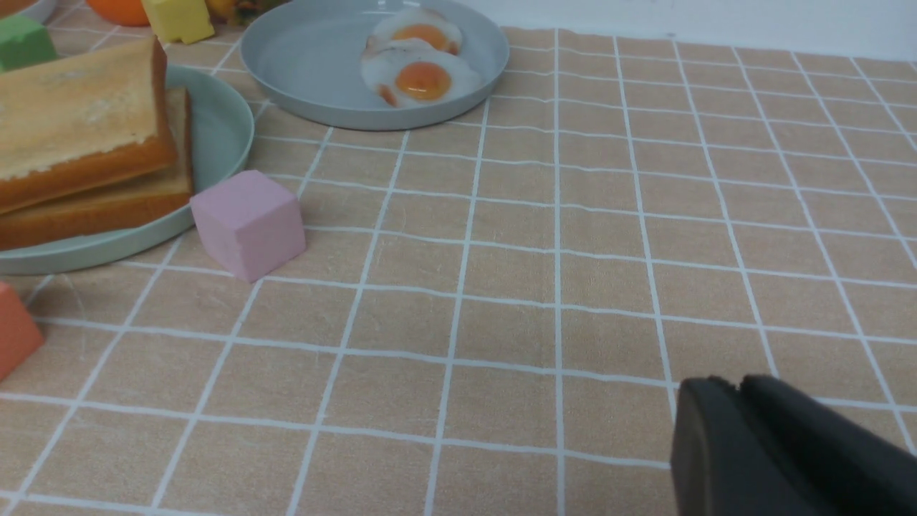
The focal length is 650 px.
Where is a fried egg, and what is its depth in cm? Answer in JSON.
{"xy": [418, 22], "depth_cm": 50.7}
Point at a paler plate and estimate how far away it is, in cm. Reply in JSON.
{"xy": [304, 41], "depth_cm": 49.1}
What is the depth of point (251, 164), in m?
0.383
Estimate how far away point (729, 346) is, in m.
0.301
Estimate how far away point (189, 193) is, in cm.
32.9
